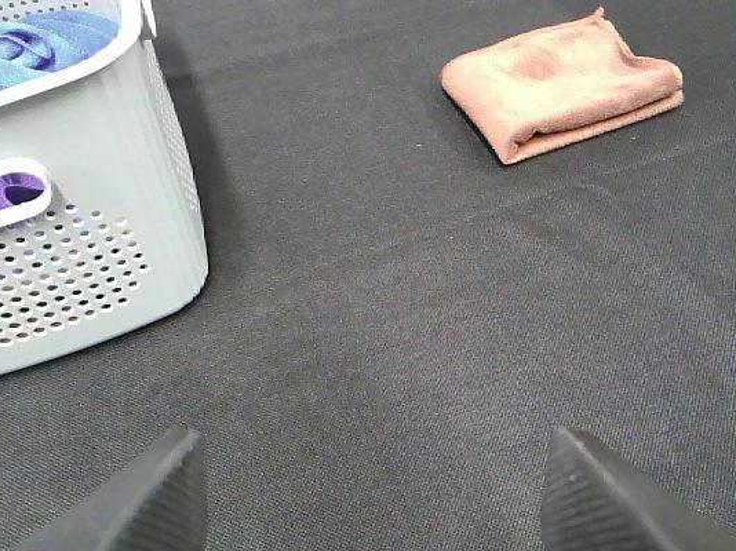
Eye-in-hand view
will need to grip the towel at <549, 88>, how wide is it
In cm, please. 15.8 centimeters
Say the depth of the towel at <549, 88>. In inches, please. 22.7 inches
